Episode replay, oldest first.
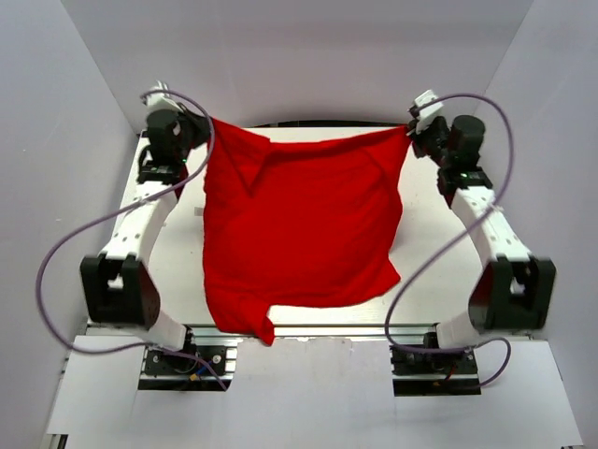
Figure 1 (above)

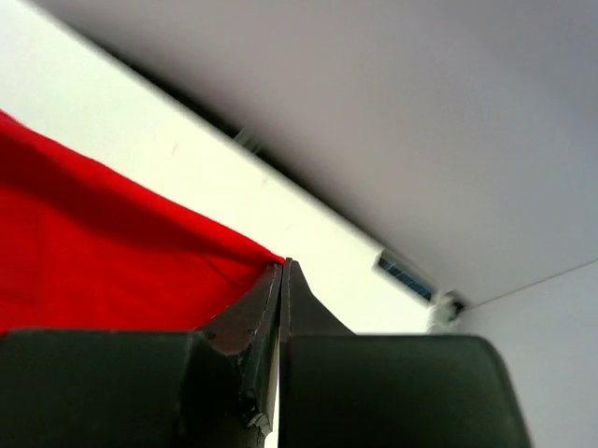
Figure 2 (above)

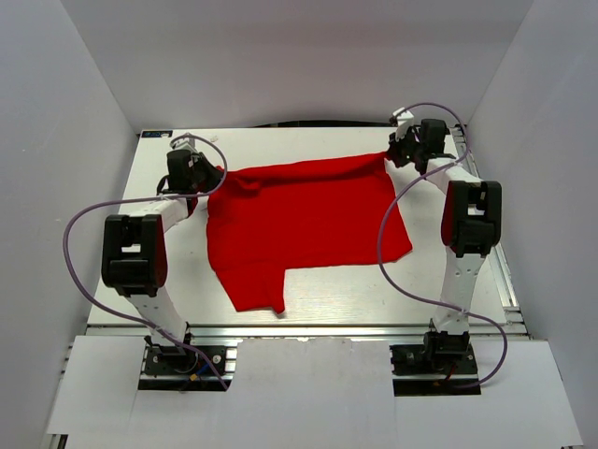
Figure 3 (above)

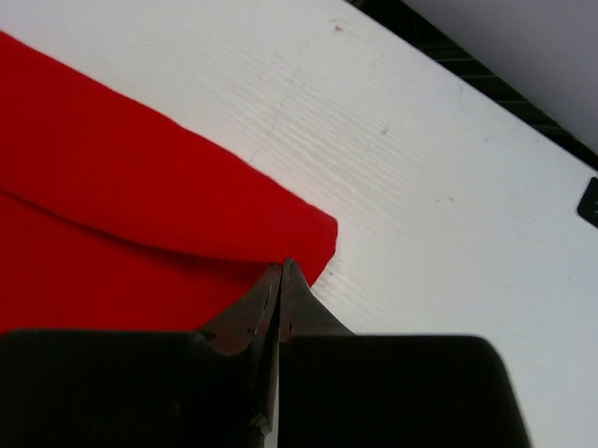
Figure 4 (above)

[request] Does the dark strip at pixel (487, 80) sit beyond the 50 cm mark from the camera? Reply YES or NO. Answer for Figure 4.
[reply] NO
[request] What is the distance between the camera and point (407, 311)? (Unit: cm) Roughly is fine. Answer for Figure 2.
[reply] 53 cm
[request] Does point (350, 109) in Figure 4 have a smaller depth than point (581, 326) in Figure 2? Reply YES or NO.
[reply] YES
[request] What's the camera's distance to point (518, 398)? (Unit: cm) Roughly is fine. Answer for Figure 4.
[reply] 23 cm
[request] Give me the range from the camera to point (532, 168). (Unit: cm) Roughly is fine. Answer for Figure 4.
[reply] 26 cm
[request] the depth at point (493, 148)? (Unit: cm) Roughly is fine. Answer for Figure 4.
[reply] 25 cm
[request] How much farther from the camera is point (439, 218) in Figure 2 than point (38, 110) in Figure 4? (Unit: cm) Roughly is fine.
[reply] 30 cm
